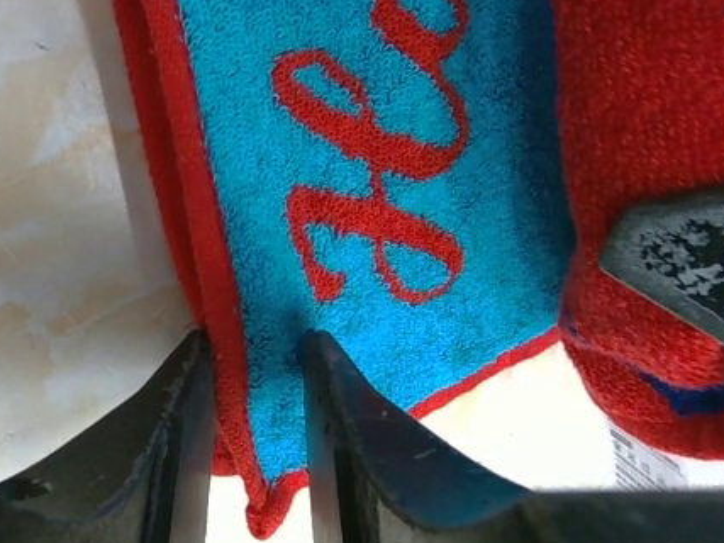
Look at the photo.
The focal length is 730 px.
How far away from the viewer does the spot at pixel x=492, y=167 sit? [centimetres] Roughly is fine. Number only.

17

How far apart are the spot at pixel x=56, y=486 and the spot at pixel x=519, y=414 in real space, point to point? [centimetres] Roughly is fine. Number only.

19

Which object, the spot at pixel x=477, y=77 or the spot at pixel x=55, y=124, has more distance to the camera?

spot at pixel x=477, y=77

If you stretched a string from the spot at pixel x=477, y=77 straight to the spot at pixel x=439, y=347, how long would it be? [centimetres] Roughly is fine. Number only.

6

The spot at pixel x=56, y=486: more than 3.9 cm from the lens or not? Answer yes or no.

yes

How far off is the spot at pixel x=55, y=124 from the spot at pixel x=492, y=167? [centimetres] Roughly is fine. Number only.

9

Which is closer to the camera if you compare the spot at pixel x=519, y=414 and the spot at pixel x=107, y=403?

spot at pixel x=107, y=403

